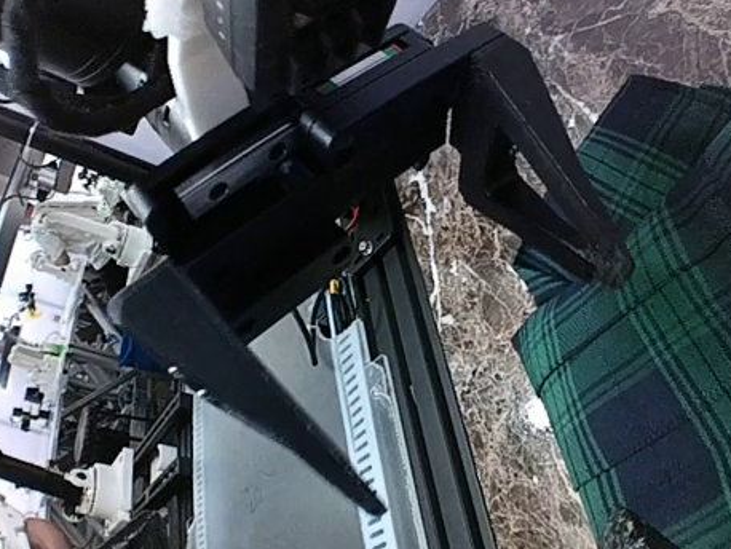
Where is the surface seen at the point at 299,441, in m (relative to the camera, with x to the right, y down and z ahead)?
(-0.015, 0.037, 0.117)

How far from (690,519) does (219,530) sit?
0.587m

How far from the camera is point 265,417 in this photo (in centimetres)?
11.7

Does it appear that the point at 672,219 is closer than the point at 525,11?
Yes

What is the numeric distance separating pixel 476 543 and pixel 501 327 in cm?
14.5

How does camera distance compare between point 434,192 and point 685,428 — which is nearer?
point 685,428

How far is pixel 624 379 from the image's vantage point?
0.698 ft

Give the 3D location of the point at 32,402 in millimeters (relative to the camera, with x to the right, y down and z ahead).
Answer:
(-2254, 868, 3167)

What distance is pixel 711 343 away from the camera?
0.591ft

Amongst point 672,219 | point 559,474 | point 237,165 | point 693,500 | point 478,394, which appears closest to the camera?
point 237,165

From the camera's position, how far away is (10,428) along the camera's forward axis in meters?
3.004

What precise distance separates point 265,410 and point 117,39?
0.415ft

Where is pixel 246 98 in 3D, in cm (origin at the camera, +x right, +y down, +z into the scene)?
(-3.5, -5.1, 15.2)

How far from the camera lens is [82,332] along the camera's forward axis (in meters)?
3.394

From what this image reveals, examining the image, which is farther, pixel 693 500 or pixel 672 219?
pixel 672 219

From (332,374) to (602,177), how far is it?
0.322 metres

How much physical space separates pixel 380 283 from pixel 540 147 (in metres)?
0.351

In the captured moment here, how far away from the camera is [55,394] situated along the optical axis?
303.1cm

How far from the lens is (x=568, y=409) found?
0.236 metres

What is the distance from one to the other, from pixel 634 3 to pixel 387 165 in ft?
0.991

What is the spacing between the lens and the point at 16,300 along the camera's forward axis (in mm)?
3355

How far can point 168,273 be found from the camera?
11.8 cm

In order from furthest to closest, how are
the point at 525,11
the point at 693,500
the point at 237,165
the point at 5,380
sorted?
the point at 5,380 → the point at 525,11 → the point at 693,500 → the point at 237,165
